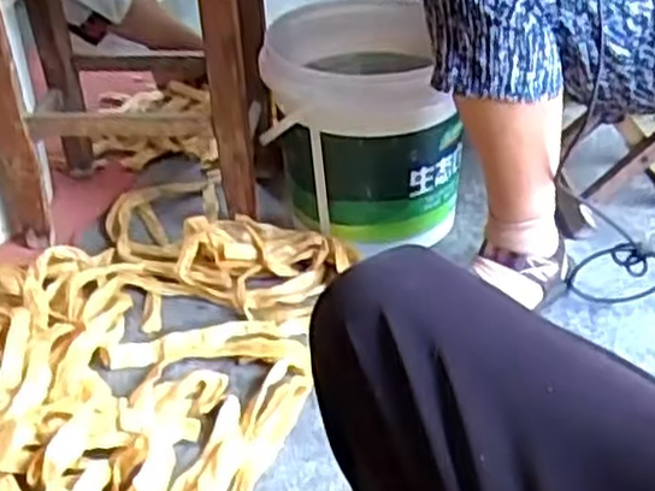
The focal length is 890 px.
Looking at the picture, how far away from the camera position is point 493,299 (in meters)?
0.430

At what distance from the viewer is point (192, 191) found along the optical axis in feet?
4.160

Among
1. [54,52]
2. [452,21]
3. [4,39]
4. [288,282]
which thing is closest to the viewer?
[452,21]

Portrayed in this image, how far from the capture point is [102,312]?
1051 millimetres

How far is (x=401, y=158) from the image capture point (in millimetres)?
1057

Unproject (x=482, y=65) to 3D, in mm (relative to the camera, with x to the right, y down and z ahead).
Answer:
(144, -168, 819)

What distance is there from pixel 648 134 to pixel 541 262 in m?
0.314

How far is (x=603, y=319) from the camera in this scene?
1.020m

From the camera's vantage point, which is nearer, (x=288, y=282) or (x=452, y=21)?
(x=452, y=21)

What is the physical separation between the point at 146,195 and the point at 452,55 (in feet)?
1.885

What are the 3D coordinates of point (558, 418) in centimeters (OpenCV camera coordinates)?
(9.8, 7.3, 37.2)

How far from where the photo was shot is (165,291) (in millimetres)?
1089

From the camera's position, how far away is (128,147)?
133.7 cm

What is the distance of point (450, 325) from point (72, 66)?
3.118 feet

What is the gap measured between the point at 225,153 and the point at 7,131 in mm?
254

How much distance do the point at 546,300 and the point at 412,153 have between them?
234 mm

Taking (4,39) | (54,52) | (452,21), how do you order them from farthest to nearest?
(54,52) > (4,39) > (452,21)

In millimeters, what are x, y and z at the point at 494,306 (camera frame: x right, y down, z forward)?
(81, 29, 425)

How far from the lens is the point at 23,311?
99.9 centimetres

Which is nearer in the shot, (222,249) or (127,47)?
(222,249)

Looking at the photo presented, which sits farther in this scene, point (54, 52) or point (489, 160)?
point (54, 52)

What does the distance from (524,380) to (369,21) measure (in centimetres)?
85.5

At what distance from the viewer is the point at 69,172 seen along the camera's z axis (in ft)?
4.308
